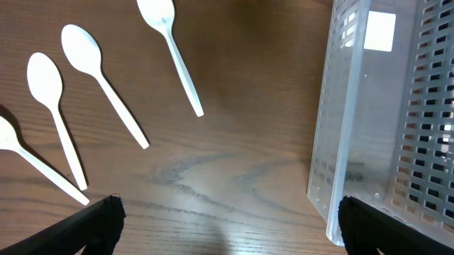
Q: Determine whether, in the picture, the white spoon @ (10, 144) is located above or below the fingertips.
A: Above.
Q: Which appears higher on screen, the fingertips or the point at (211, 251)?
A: The fingertips.
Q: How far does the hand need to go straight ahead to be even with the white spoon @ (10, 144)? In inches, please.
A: 6.2 in.
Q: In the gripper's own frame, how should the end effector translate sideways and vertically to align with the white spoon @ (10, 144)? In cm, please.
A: 25.4 cm to the left, then 6.3 cm down.
